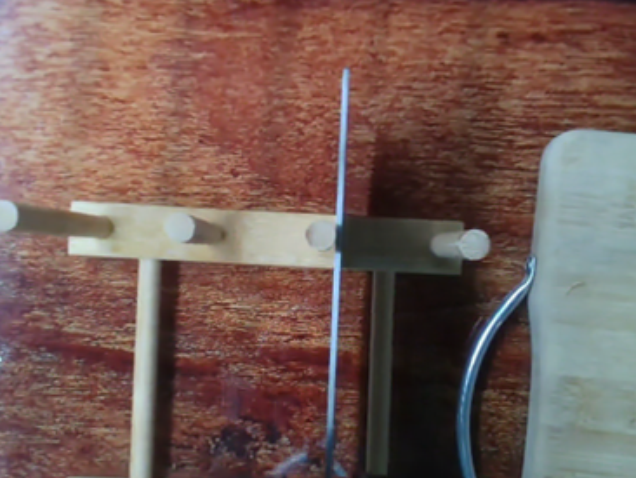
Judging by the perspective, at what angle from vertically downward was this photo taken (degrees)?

2

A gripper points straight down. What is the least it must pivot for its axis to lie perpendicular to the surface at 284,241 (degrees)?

3

